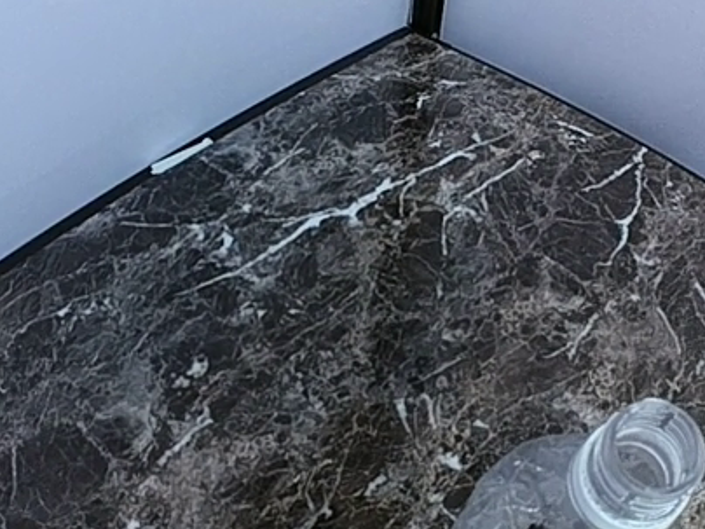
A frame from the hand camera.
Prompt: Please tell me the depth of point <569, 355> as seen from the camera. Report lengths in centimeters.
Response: 38 centimeters

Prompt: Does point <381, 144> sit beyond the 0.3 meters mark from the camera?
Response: Yes

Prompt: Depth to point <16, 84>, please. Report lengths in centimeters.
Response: 37 centimeters

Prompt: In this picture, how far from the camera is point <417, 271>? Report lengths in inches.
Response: 17 inches

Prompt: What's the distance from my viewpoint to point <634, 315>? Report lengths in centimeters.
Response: 41 centimeters

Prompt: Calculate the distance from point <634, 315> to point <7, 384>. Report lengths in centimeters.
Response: 44 centimeters

